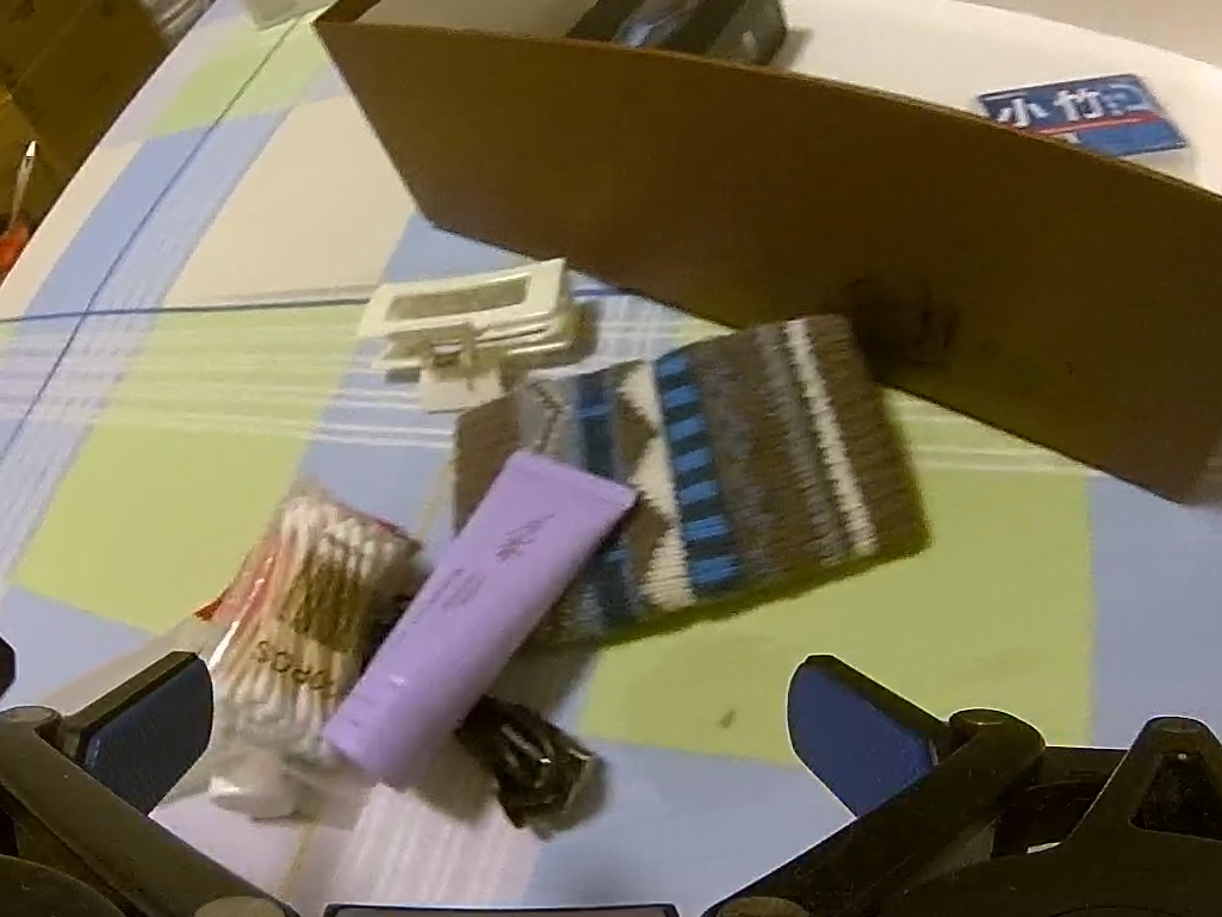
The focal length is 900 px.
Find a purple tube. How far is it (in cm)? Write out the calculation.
Position in the image: (545, 514)
Edge pixels: (429, 576), (519, 647)
Size in the image = sqrt((519 - 429)^2 + (647 - 576)^2) = 115 px
True size ≈ 3.3 cm
Depth = focal length * true size / size in the image = 900 * 3.3 / 115 = 25.8 cm
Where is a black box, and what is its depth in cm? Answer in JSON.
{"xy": [690, 7], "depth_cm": 36.4}
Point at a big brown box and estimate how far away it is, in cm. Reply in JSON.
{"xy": [1087, 304], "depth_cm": 18.8}
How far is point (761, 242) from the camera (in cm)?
26.6
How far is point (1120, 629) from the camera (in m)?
0.205
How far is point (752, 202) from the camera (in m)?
0.251
